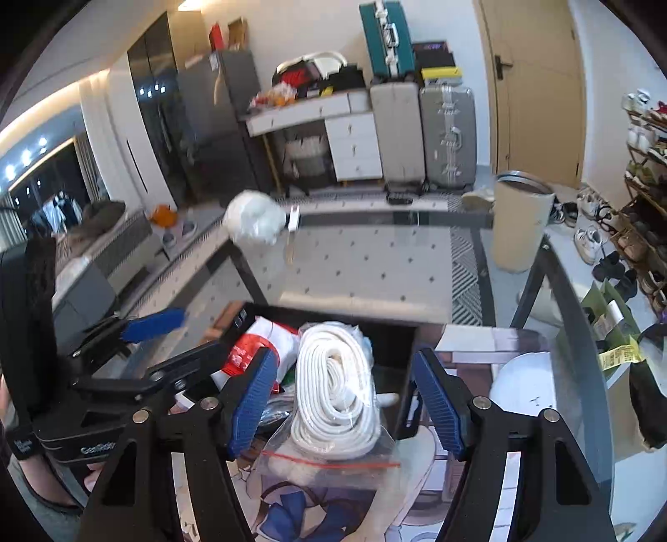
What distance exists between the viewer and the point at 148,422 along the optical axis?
0.055 meters

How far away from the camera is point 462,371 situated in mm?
222

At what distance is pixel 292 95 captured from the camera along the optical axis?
4.614 ft

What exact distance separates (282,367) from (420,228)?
0.346 m

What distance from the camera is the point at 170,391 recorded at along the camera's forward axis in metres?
0.096

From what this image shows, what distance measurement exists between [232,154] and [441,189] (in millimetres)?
1607

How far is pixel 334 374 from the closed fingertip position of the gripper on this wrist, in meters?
0.019

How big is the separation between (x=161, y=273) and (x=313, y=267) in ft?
5.335

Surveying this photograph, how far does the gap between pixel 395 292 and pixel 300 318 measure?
14.9 centimetres

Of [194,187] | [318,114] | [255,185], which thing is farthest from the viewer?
[194,187]

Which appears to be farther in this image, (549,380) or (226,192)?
(226,192)

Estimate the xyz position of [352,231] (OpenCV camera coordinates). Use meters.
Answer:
(0.012, -0.105, 0.462)

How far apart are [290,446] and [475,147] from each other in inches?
66.03

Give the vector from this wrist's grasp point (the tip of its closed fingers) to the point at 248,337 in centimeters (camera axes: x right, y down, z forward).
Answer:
(-8.1, 0.4, 6.8)

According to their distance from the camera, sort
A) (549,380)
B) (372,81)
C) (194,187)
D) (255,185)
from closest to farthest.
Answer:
(549,380) → (372,81) → (255,185) → (194,187)

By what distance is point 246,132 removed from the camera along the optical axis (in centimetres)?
160.0

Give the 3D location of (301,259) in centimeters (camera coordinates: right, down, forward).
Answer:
(-7.5, -5.0, 42.1)

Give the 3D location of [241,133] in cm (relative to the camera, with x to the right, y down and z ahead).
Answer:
(-79.6, -118.1, 156.4)

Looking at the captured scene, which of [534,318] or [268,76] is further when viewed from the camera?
[268,76]

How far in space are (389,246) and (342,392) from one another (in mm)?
312

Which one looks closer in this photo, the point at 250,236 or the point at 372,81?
the point at 250,236

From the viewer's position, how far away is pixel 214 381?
192 millimetres

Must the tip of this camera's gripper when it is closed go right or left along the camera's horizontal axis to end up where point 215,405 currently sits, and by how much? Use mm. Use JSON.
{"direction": "left", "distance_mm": 44}

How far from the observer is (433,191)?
5.028ft

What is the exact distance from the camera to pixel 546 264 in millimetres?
309

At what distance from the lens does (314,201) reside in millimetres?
1751

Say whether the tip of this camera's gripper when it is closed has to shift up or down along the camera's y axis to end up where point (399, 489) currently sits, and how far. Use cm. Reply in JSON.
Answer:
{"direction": "down", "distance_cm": 12.3}
